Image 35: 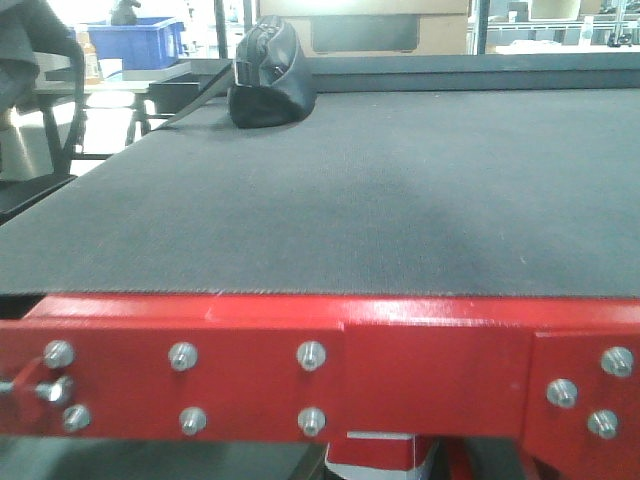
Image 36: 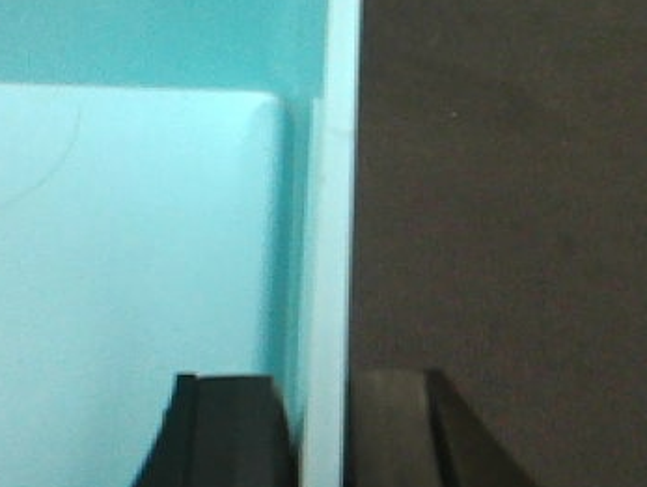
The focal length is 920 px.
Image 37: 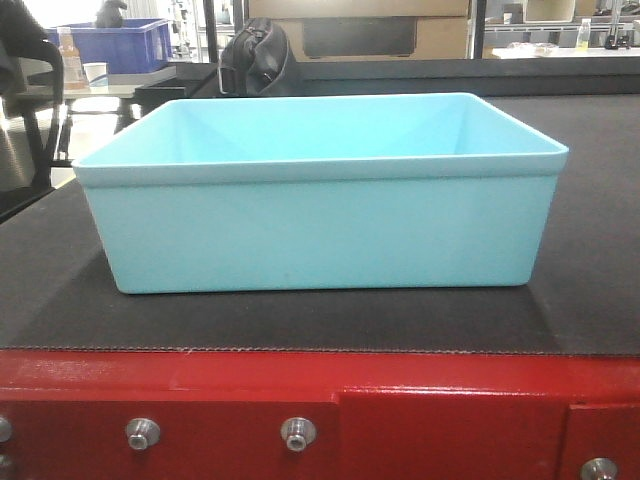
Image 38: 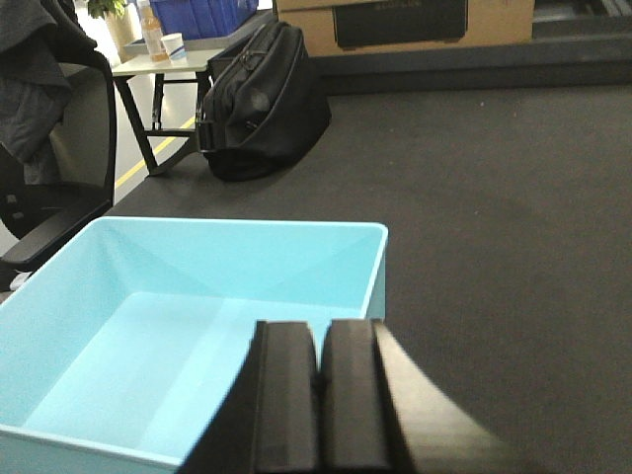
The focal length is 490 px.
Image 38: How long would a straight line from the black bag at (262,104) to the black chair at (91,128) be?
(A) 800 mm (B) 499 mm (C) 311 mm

(A) 800 mm

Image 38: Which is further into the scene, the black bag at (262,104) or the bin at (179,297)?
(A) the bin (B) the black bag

(B) the black bag

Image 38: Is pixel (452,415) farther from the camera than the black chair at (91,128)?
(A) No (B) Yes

(A) No

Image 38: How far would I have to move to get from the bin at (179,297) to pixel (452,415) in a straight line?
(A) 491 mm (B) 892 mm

(A) 491 mm

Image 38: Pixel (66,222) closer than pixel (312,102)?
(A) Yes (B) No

(B) No

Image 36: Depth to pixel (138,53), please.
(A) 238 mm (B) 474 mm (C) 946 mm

(A) 238 mm

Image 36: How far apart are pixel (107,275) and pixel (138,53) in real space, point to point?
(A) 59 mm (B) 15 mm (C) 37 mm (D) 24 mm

(A) 59 mm

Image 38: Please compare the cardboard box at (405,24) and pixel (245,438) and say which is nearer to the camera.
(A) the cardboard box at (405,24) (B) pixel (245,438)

(B) pixel (245,438)

